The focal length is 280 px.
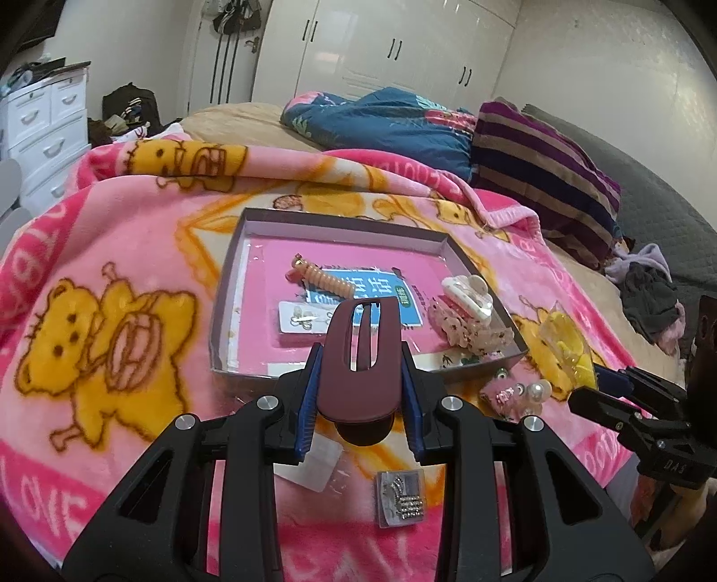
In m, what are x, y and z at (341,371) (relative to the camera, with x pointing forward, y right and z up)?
(0.102, -0.006, -0.033)

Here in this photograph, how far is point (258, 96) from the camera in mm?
1973

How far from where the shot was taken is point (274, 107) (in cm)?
120.3

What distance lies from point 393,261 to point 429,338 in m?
0.133

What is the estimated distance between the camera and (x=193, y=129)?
0.688m

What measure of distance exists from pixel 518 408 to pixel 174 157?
0.558 meters

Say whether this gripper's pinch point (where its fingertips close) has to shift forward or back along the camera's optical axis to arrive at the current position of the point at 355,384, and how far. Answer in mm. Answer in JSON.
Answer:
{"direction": "back", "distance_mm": 35}

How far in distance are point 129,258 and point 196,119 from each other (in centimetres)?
91.3

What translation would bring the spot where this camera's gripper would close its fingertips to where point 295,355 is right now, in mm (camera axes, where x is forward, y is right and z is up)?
(98, -54, -25)

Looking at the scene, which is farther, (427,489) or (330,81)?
(330,81)

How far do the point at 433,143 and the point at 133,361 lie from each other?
74.1 centimetres

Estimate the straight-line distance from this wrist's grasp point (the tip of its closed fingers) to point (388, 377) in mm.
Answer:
36

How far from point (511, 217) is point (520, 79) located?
260.5cm

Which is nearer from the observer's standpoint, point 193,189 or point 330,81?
point 193,189

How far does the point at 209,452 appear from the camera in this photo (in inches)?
2.44

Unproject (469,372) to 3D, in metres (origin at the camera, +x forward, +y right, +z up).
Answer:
(0.233, 0.103, -0.081)

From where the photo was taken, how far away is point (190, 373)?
0.617 feet

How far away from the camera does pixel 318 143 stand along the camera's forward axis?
2.548 ft

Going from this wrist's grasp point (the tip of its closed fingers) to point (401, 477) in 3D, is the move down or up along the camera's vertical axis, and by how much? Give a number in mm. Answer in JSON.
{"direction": "down", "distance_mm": 97}

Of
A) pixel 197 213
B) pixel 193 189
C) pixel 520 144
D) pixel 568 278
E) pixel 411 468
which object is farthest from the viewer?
pixel 520 144

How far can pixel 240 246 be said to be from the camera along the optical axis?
0.298 metres

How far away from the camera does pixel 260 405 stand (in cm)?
7.7

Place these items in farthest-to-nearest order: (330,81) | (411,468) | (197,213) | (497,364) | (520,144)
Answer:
(330,81) > (520,144) > (197,213) > (497,364) > (411,468)

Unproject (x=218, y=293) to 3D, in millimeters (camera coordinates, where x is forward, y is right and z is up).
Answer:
(207, -115, -6)

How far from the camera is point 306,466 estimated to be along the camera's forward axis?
153 mm

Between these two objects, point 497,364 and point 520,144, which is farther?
point 520,144

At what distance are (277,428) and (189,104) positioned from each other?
3.555m
